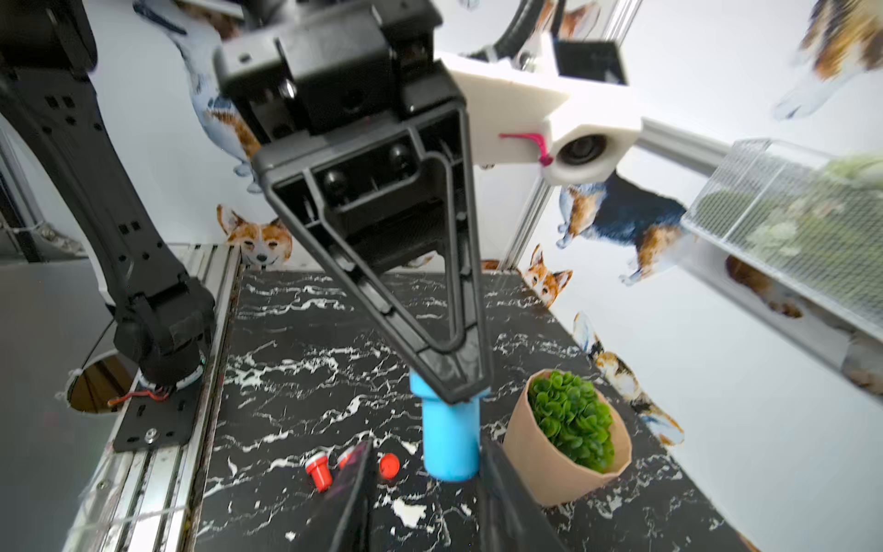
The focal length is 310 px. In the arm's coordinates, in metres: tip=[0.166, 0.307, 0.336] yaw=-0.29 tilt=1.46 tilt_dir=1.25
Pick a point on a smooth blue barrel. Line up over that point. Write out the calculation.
Smooth blue barrel: at (452, 424)
Going straight down, the gripper lands at: (430, 455)
Offset right in the image ≈ 0.003 m
Offset up in the image ≈ 0.001 m
Image right, in the arm's axes = (cos(yaw), sin(yaw)) = (cos(-0.29), sin(-0.29)) = (0.958, -0.286)
Image up, in the arm's axes = (-sin(yaw), cos(yaw)) = (0.286, 0.958)
Move = offset right · image right + offset up · image up = 0.003 · (0.958, -0.286) + 0.001 · (0.286, 0.958) = (0.003, 0.000) m
New position = tip + move = (0.166, 0.307) + (0.003, 0.000) = (0.169, 0.307) m
Length of the move = √(0.003² + 0.000²) = 0.003 m
Lined up before the move (within 0.02 m)? 0.003 < 0.02, so yes
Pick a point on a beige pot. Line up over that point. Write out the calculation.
Beige pot: at (556, 480)
Going straight down, the gripper lands at: (430, 455)
Offset right in the image ≈ 0.216 m
Offset up in the image ≈ 0.132 m, ignoring height (the point only appears below the landing spot because of the viewpoint)
Image right, in the arm's axes = (cos(yaw), sin(yaw)) = (cos(-0.29), sin(-0.29)) = (0.958, -0.286)
Image up, in the arm's axes = (-sin(yaw), cos(yaw)) = (0.286, 0.958)
Move = offset right · image right + offset up · image up = 0.216 · (0.958, -0.286) + 0.132 · (0.286, 0.958) = (0.245, 0.065) m
New position = tip + move = (0.166, 0.307) + (0.245, 0.065) = (0.411, 0.372) m
Length of the move = √(0.245² + 0.065²) = 0.253 m
Lined up before the move (within 0.02 m)? 0.253 ≥ 0.02, so no
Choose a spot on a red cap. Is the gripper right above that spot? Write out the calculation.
Red cap: at (317, 464)
Going straight down, the gripper lands at: (430, 455)
Offset right in the image ≈ -0.060 m
Offset up in the image ≈ 0.140 m, ignoring height (the point only appears below the landing spot because of the viewpoint)
Image right, in the arm's axes = (cos(yaw), sin(yaw)) = (cos(-0.29), sin(-0.29)) = (0.958, -0.286)
Image up, in the arm's axes = (-sin(yaw), cos(yaw)) = (0.286, 0.958)
Move = offset right · image right + offset up · image up = -0.060 · (0.958, -0.286) + 0.140 · (0.286, 0.958) = (-0.017, 0.151) m
New position = tip + move = (0.166, 0.307) + (-0.017, 0.151) = (0.149, 0.458) m
Length of the move = √((-0.017)² + 0.151²) = 0.152 m
Lined up (within 0.02 m)? 0.152 ≥ 0.02, so no
